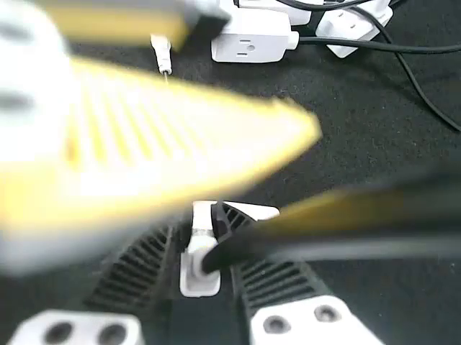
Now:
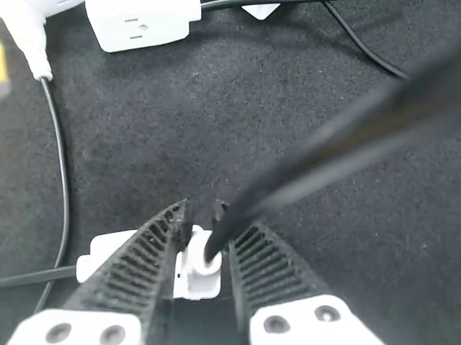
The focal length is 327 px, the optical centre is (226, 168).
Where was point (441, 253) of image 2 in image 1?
out of view
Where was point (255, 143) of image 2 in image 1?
[323, 155]
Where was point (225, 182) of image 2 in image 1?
[294, 182]
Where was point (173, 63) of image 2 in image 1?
[265, 79]
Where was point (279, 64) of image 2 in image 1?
[350, 95]
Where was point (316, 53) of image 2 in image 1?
[382, 92]
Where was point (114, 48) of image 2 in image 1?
[222, 59]
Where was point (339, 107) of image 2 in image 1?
[395, 139]
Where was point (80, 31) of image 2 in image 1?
[195, 41]
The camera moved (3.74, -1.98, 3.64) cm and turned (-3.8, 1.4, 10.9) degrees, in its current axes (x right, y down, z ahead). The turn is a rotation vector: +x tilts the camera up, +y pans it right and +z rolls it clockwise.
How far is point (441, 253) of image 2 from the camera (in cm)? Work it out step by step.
In image 1: out of view, so can't triangulate
Depth by eye ≈ 16.4 cm
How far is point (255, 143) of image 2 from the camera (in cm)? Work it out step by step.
In image 1: (323, 155)
Lens distortion: small
Without the rotation = (323, 155) rotated by (3.8, -1.4, -10.9) degrees = (309, 116)
Disparity in x = 309 - 255 = 54 px
Pixels from centre = 309 - 226 = 83 px
Depth = (focal length · move right - pixels from centre · move ahead) / disparity = (327 · 3.74 - 83 · 3.64) / 54 = (1222.98 - 302.12) / 54 = 920.86 / 54 = 17.1 cm
